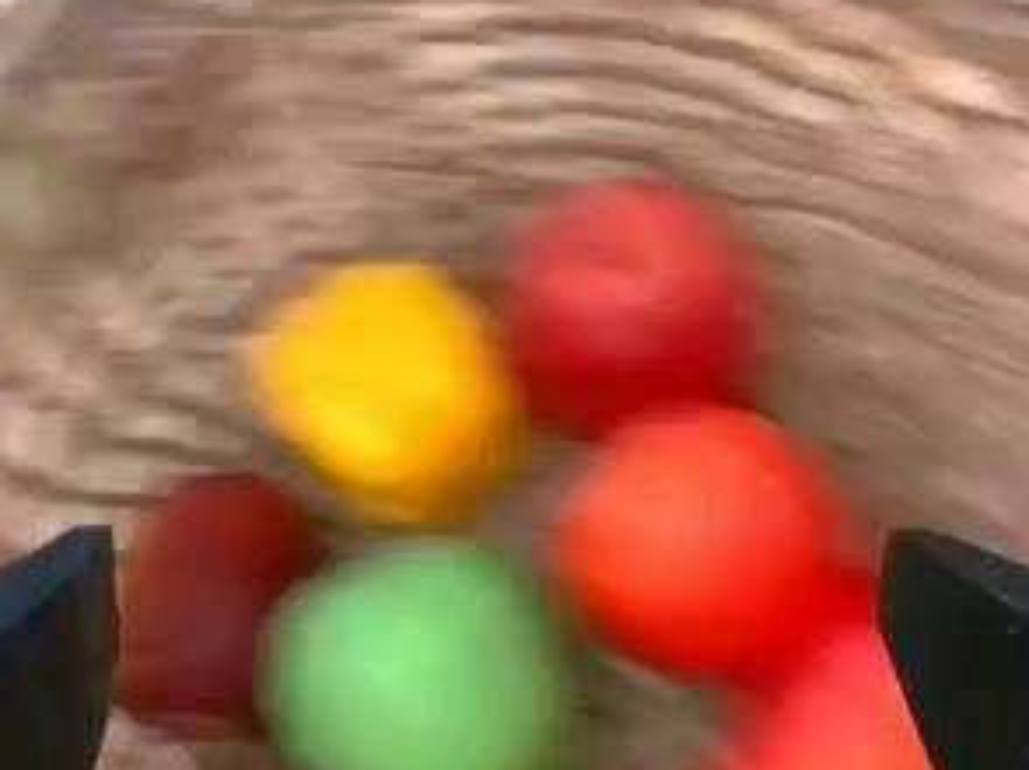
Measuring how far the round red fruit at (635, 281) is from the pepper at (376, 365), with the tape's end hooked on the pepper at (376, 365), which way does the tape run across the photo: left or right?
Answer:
right
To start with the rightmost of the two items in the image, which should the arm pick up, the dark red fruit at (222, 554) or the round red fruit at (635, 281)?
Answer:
the round red fruit
